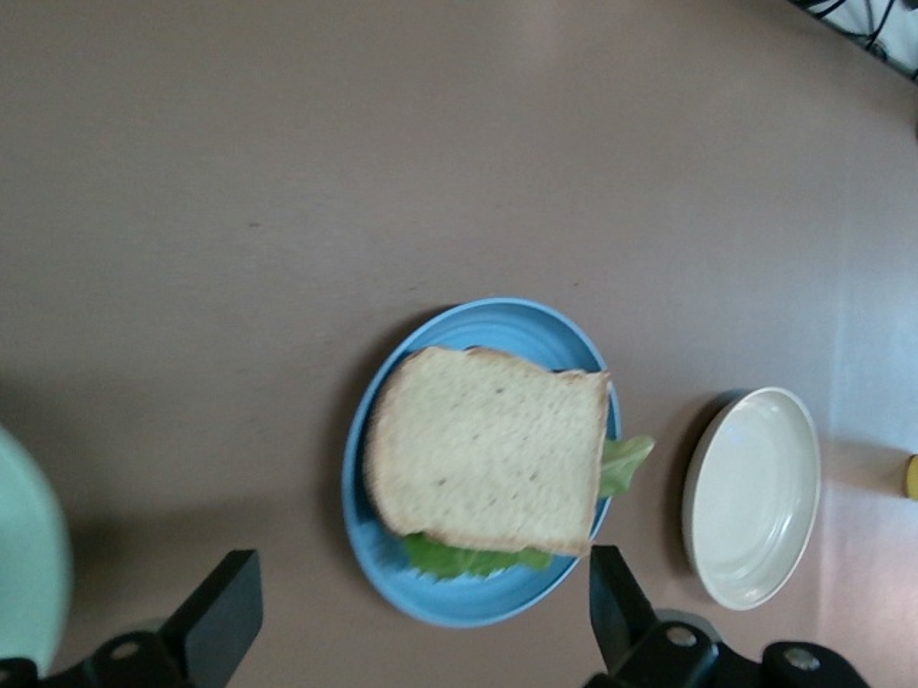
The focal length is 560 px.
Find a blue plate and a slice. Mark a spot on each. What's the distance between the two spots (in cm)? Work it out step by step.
Blue plate: at (524, 328), depth ≈ 35.8 cm
Slice: at (482, 455), depth ≈ 32.6 cm
Gap in the image plane ≈ 8.0 cm
Depth gap = 35.8 − 32.6 = 3.2 cm
Total distance = √(gap in the image plane² + depth gap²) = √(8.0² + 3.2²) = 8.6 cm
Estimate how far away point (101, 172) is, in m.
0.244
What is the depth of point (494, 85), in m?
0.352
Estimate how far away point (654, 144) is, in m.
0.435
